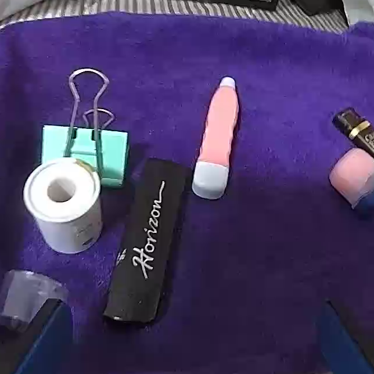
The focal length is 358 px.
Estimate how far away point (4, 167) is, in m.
0.148
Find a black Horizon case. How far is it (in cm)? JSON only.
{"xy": [148, 242], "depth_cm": 14.5}
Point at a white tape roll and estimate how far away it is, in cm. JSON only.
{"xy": [64, 206], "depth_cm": 12.8}
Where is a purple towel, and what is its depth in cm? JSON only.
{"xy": [259, 287], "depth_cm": 15.5}
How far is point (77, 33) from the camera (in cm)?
19.0
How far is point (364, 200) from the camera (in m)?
0.174
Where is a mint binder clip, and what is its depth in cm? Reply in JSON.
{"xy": [86, 148], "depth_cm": 15.9}
